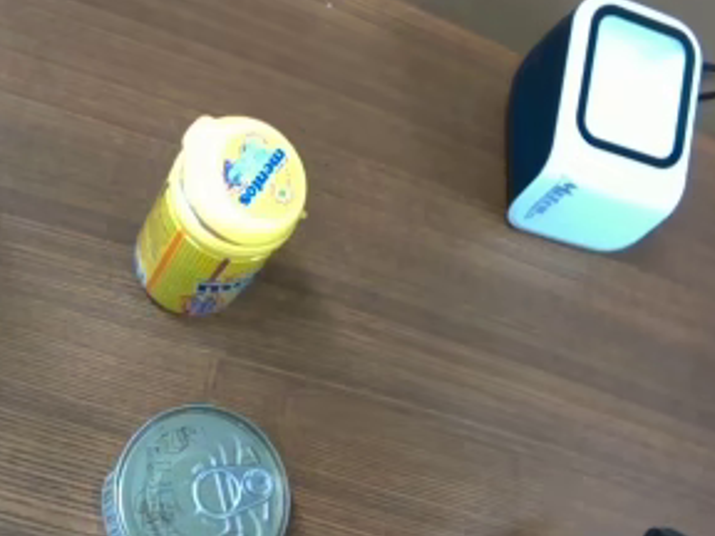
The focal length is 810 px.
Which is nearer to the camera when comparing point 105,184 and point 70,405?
point 70,405

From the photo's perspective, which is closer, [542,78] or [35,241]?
[35,241]

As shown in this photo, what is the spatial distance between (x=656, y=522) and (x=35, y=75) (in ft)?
1.349

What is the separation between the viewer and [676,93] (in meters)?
0.493

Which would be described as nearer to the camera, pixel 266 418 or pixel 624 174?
pixel 266 418

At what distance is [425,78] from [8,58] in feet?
0.844

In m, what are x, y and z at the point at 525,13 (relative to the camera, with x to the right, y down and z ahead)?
(0.110, -0.171, 0.569)

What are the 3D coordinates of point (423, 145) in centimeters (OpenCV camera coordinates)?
(3.8, -7.4, 50.3)

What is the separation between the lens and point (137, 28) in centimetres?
44.5

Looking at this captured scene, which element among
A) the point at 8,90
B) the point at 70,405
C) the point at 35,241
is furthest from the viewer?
the point at 8,90

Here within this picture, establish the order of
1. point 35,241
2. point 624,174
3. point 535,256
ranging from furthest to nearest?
point 535,256, point 624,174, point 35,241

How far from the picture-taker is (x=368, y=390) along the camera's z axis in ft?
1.362

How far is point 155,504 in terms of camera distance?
31.3 cm

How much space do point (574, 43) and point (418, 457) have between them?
0.244 meters

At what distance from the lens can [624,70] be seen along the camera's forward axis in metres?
0.480

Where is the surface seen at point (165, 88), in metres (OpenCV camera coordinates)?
(-0.107, -0.100, 0.438)

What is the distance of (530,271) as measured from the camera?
19.60 inches

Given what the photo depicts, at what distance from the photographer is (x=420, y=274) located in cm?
46.2

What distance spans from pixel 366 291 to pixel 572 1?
257 millimetres

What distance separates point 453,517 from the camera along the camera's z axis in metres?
0.408

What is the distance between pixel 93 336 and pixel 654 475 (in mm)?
319

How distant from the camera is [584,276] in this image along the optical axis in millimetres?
515

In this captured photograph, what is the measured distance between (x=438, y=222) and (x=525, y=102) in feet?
0.321
